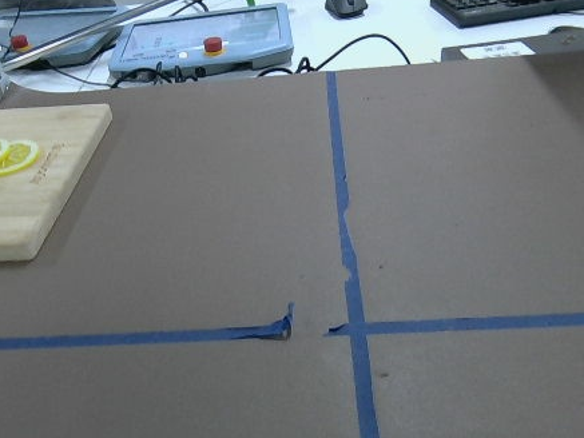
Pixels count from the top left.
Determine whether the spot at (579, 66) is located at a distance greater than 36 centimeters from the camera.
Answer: Yes
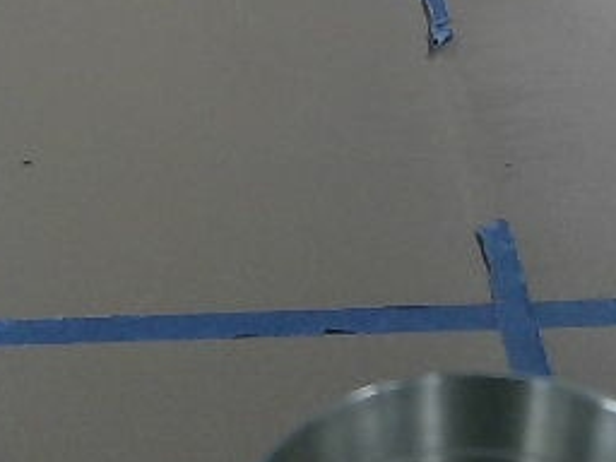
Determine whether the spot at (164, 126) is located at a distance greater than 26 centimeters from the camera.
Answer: Yes
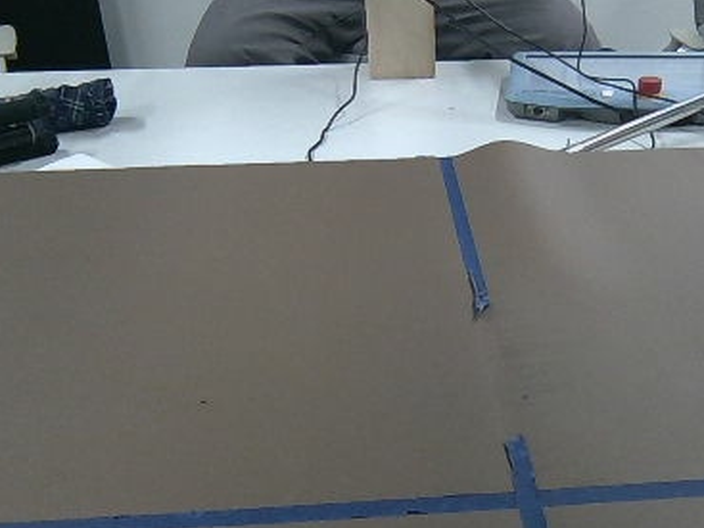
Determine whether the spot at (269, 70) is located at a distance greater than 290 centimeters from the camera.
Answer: No
